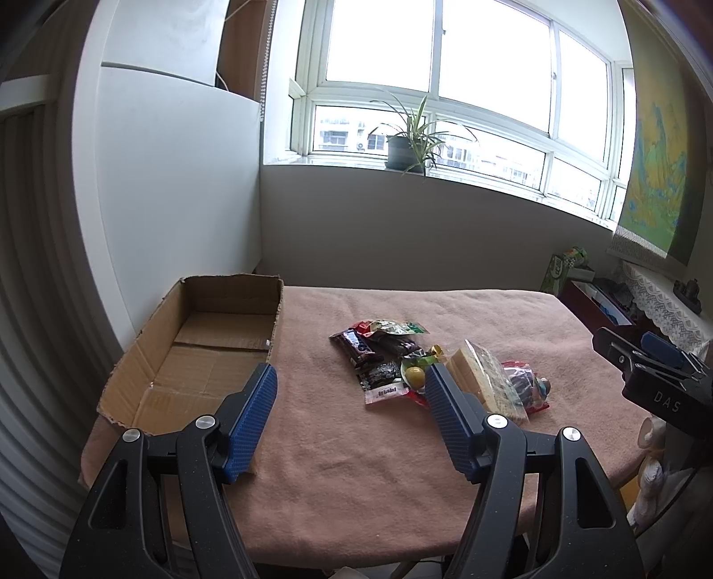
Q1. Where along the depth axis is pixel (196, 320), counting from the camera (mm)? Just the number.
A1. 367

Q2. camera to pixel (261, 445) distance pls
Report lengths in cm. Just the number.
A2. 22.9

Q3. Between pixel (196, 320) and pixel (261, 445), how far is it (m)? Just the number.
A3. 0.230

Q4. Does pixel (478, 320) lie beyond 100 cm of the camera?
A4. nope

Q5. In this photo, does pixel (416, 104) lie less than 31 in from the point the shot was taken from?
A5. nope

